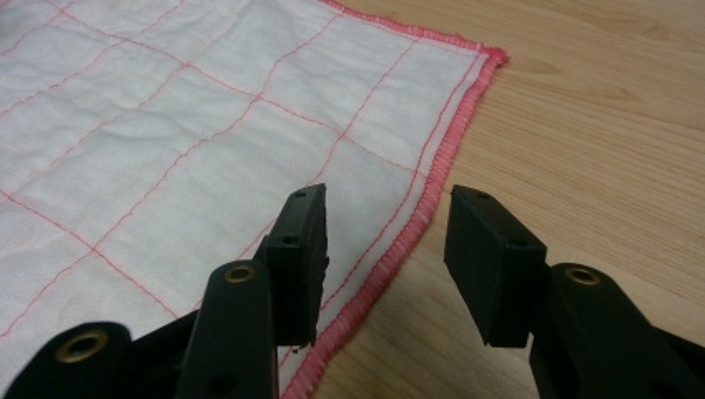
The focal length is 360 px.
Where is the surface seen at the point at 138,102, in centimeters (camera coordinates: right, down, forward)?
(-10.2, -4.6, 17.1)

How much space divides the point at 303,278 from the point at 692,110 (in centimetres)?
19.9

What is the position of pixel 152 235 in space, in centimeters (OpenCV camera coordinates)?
(-7.5, 1.4, 13.5)

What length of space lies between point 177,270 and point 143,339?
2.83 inches

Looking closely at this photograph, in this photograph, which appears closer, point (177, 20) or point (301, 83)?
point (301, 83)

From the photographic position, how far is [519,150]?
15.5 cm

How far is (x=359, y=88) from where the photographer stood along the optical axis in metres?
0.176

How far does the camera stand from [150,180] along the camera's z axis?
0.148 metres

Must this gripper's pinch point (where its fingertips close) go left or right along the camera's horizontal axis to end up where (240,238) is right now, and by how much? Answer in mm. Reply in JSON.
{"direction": "left", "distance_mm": 50}

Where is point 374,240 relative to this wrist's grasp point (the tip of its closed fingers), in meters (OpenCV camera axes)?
(0.000, 0.009, 0.021)

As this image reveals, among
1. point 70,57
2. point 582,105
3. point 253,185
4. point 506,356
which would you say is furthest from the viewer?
point 70,57

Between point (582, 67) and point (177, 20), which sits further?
point (177, 20)

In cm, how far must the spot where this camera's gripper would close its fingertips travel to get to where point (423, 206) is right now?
3.4

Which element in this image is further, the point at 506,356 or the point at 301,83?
the point at 301,83

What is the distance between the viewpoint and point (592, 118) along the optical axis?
0.164 metres

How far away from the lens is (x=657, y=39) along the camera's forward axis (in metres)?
0.193

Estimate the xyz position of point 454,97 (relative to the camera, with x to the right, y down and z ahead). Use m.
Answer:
(0.049, -0.049, 0.172)

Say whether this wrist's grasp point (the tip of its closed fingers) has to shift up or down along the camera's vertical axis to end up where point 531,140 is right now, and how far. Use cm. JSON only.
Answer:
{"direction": "up", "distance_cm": 3.2}

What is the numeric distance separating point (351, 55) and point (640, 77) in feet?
0.475

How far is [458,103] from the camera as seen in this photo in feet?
0.557

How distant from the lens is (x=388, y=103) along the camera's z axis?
170 mm

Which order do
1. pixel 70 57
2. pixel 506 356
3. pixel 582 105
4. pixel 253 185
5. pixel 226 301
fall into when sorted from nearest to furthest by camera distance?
pixel 226 301, pixel 506 356, pixel 253 185, pixel 582 105, pixel 70 57

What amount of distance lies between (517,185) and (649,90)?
9.4 cm

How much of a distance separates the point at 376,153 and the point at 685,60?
0.560ft

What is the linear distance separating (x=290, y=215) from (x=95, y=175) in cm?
11.5

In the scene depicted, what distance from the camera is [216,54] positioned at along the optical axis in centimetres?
19.1

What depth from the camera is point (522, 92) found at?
0.173 m
